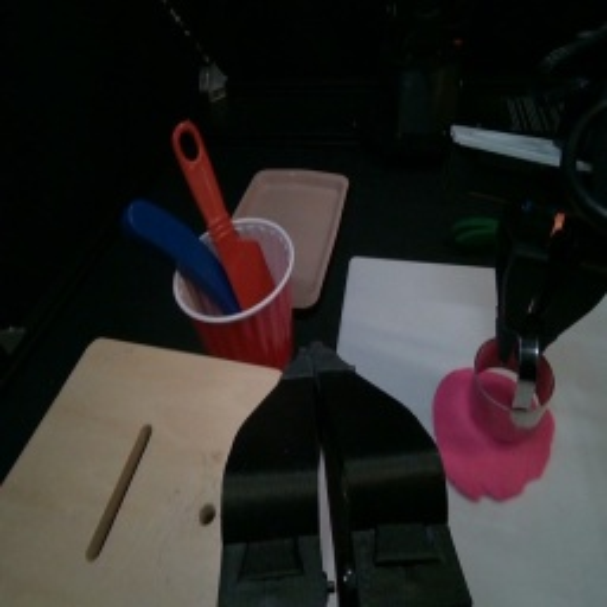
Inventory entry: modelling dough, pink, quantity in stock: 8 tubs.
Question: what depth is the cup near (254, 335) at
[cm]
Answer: 28.7cm

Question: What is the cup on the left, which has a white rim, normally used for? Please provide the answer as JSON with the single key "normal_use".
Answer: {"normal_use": "holding beverages for drinking"}

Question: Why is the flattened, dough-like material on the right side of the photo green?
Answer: It is pink, not green.

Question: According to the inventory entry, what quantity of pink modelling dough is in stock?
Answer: The inventory entry lists 8 tubs of pink modelling dough in stock.

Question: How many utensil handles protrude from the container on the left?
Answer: There are two utensil handles protruding from the container.

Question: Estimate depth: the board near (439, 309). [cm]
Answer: 39.8cm

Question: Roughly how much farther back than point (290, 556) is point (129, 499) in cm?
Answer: 13.0cm

